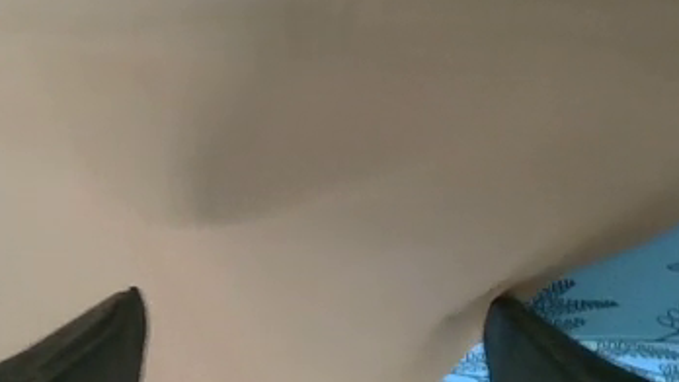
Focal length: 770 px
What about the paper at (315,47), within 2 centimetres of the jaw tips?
No.

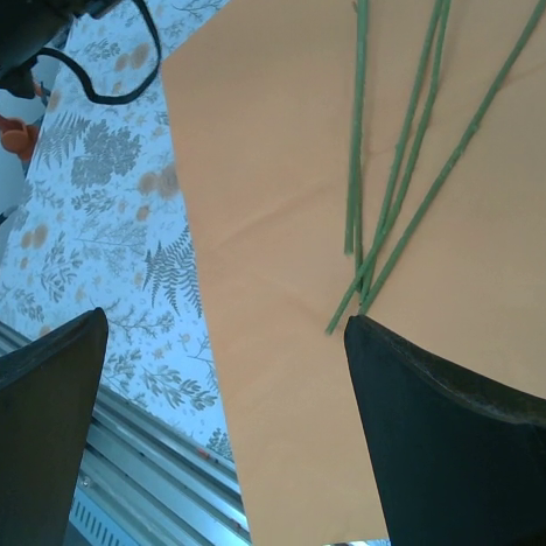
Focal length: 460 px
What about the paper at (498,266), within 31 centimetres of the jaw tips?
Yes.

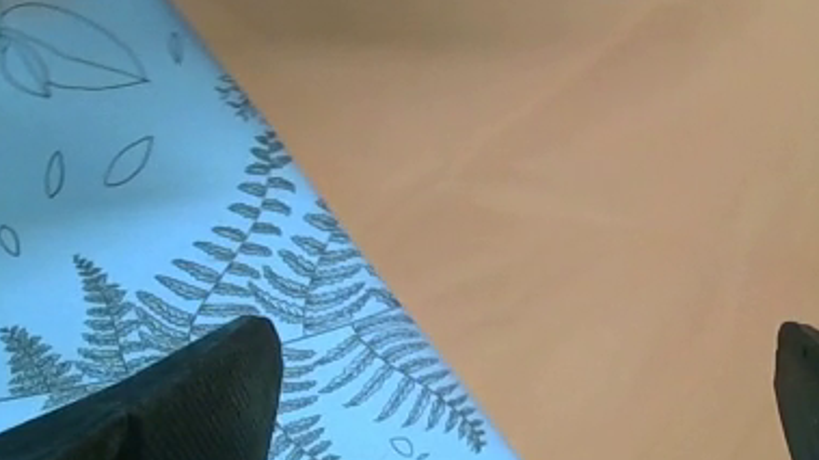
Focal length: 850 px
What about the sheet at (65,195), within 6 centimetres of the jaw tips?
No.

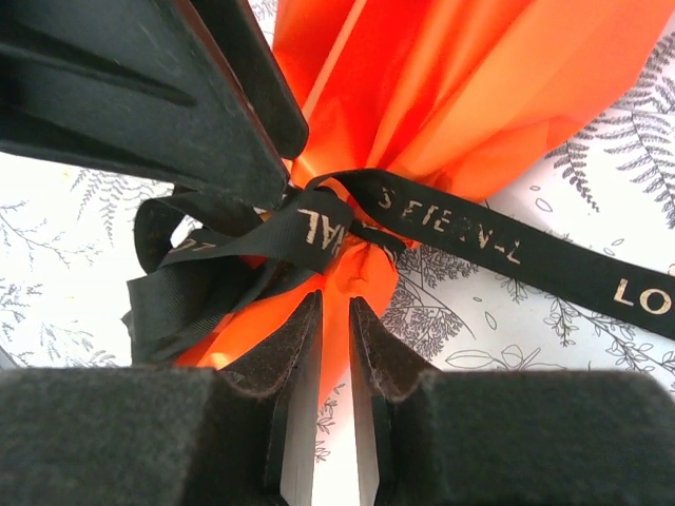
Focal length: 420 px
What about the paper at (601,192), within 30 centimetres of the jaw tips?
Yes.

